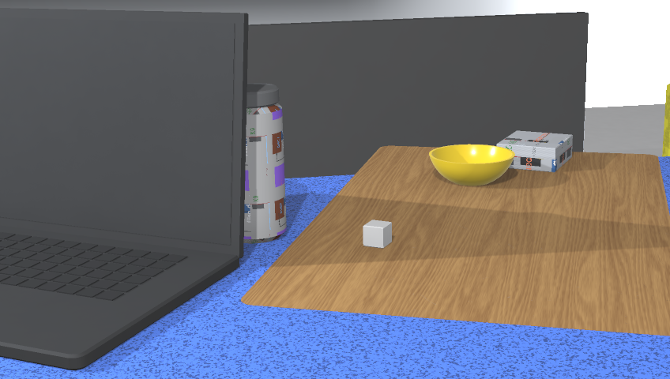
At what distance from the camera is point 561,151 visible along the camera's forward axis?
1.223 metres

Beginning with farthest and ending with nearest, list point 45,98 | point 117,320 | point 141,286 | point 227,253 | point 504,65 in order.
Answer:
point 504,65 → point 45,98 → point 227,253 → point 141,286 → point 117,320

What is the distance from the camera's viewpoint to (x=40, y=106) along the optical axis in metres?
0.975

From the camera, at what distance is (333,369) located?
0.706 metres

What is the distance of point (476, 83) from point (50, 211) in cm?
76.1

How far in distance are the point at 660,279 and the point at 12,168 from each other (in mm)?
605

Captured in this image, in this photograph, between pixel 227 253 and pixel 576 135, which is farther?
pixel 576 135

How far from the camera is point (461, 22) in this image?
1.519 meters

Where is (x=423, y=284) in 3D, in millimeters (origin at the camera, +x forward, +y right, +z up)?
(860, 73, -79)

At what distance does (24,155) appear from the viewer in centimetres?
98.9

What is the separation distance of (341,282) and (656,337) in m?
0.260

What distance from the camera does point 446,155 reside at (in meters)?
1.205

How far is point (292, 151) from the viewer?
153.3cm

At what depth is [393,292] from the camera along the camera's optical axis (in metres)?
0.844

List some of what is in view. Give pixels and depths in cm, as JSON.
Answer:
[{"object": "box", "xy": [538, 150], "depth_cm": 120.7}, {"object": "bowl", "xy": [472, 155], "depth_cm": 121.1}]

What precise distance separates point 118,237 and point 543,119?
820 millimetres

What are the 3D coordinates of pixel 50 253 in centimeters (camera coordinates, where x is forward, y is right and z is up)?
(92.3, -25.4, -5.7)

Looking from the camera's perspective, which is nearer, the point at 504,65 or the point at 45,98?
the point at 45,98
